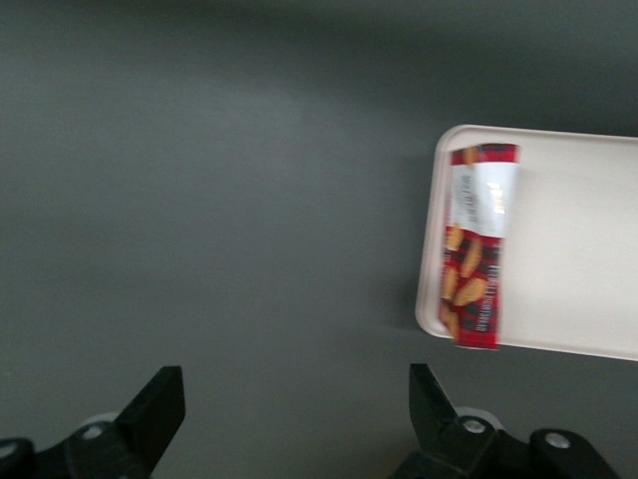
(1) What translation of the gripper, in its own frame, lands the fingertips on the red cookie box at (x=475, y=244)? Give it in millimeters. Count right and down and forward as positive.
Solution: [170, -13, 236]
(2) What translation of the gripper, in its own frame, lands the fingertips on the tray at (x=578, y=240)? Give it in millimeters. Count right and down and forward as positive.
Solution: [324, -7, 303]
